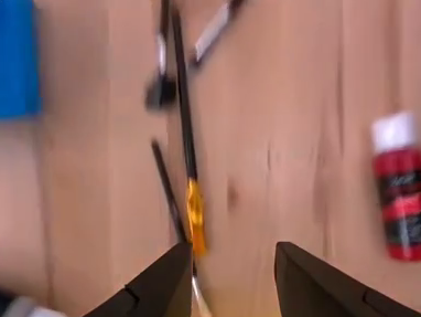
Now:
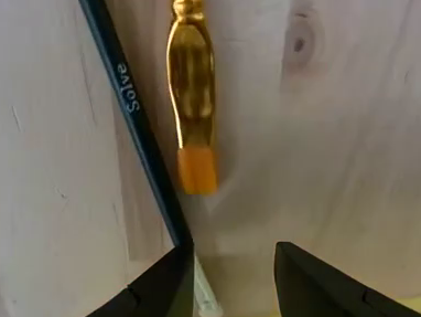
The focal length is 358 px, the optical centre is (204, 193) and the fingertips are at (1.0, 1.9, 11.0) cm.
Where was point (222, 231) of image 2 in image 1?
[211, 275]
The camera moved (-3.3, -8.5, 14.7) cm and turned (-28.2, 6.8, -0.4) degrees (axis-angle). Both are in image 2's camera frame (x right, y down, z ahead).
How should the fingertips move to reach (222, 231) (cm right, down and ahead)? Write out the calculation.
In image 1: (211, 275)
Lens distortion: small
With the camera's turn undone = (211, 275) rotated by (28.2, -6.8, 0.4) degrees = (167, 95)
Shift in y = 95 − 231 = -136 px
Pixels from centre = 95 − 193 = -98 px
Depth = (focal length × move down − pixels from centre × move ahead) ÷ shift = (358 × (-8.5) − (-98) × 14.7) ÷ (-136) = (-3043 − (-1440.6)) ÷ (-136) = -1602.4 ÷ (-136) = 11.8 cm
Right of the camera = (x − centre x) × depth ÷ focal length = (222 − 204) × 11.8 ÷ 358 = 0.6 cm
Down from the camera = (y − centre y) × depth ÷ focal length = (231 − 193) × 11.8 ÷ 358 = 1.3 cm
Offset = (right, down, depth) − fingertips = (0.6, 1.3, 11.8) − (1.0, 1.9, 11.0) = (-0.4, -0.6, 0.8) cm
Between the fingers? maybe
